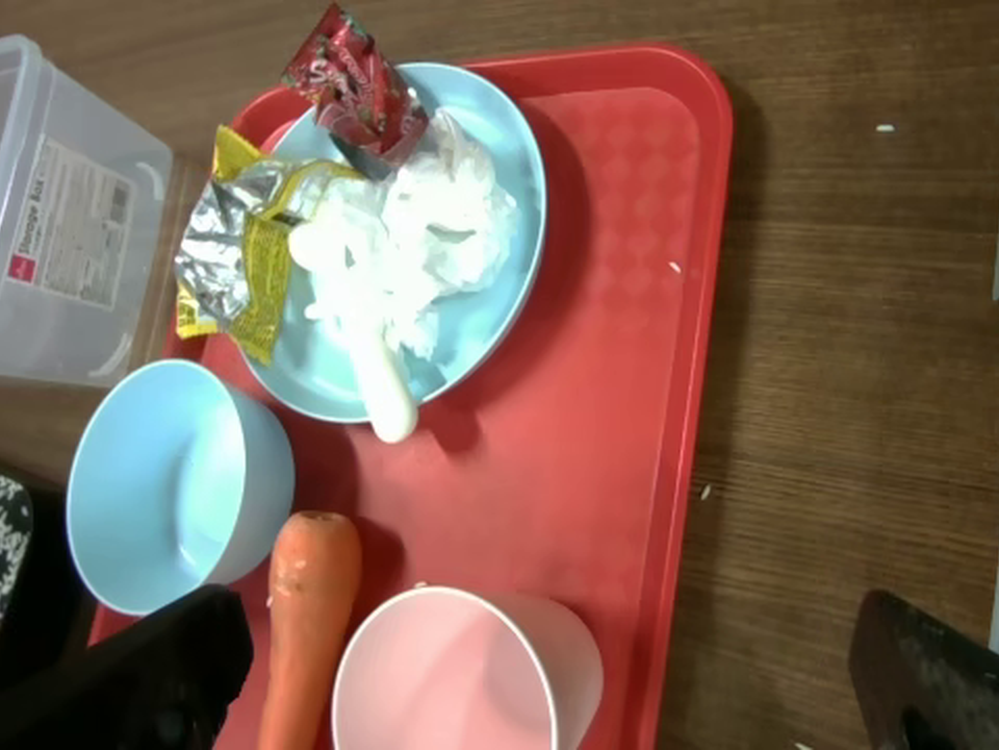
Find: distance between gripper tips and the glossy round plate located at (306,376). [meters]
0.281m.

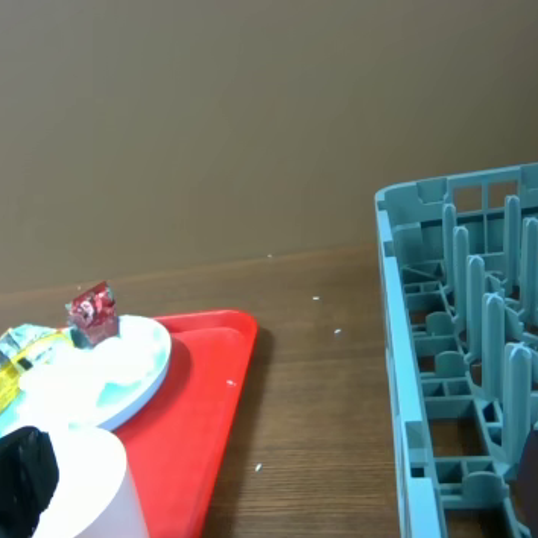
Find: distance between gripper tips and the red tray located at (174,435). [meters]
0.306m.

